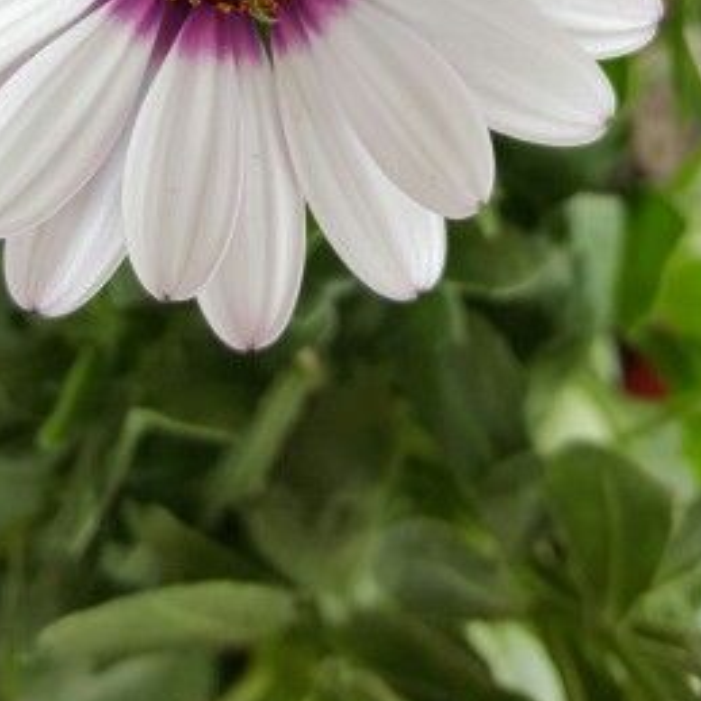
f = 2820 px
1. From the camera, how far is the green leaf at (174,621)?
25.6 centimeters
